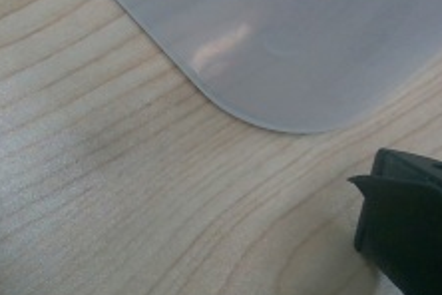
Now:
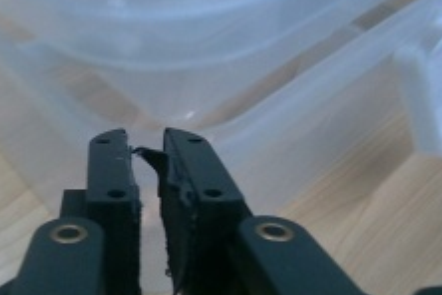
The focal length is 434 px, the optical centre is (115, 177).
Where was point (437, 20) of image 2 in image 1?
out of view
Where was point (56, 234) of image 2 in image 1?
on the gripper
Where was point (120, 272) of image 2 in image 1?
on the gripper
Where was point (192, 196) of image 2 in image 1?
on the gripper
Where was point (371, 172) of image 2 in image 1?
out of view
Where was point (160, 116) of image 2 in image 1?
out of view
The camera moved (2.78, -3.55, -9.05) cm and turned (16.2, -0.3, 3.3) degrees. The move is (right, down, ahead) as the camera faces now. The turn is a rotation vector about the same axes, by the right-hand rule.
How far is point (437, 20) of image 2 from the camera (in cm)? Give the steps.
Match in image 1: out of view, so can't triangulate
Depth ≈ 15.6 cm
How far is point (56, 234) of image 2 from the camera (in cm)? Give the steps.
Match in image 1: it moves with the camera, so can't triangulate
Depth ≈ 7.9 cm
